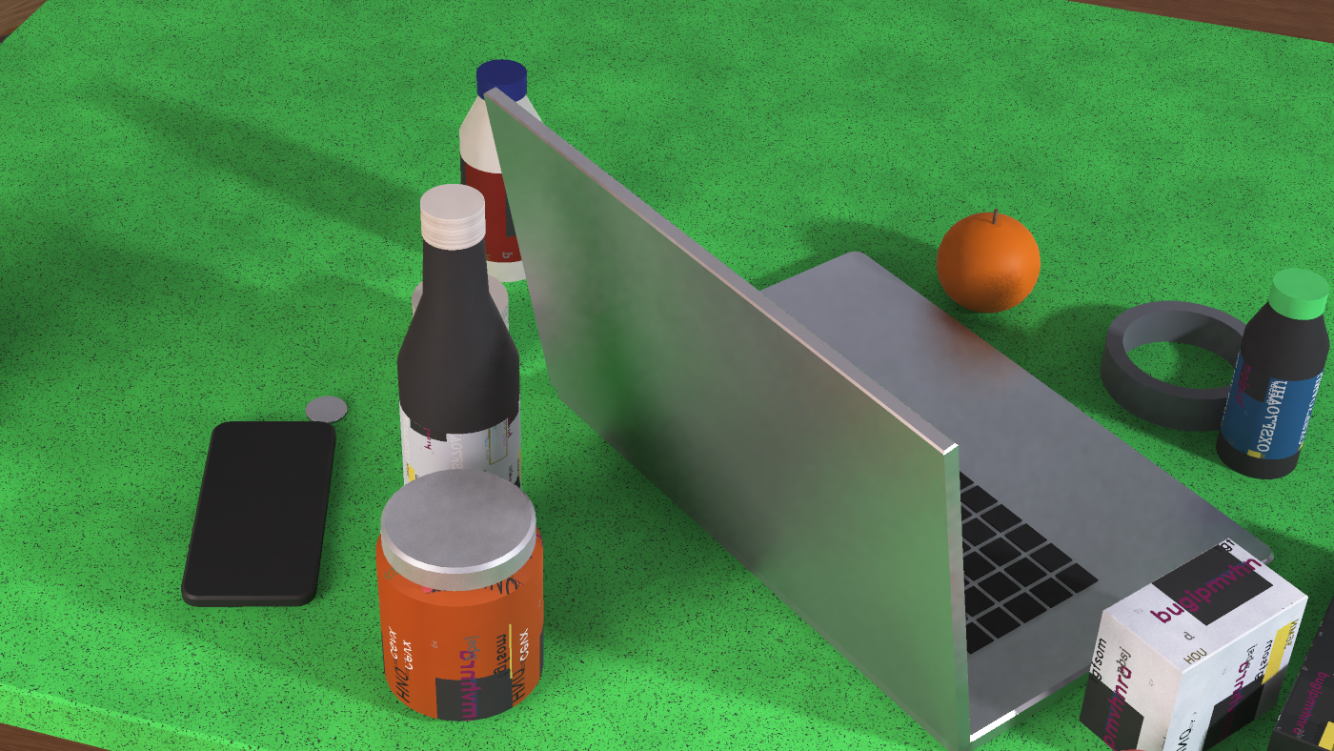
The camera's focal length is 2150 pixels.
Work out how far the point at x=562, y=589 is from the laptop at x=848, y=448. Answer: They're about 0.231 m apart.
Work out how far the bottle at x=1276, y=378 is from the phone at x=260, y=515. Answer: They're about 0.557 m apart.
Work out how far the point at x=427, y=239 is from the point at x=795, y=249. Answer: They're about 0.427 m apart.
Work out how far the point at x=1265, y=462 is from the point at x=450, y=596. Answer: They're about 0.489 m apart.
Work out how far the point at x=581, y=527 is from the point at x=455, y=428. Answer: They're about 0.146 m apart.
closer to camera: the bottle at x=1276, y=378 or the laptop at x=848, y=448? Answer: The laptop, by the look of it.
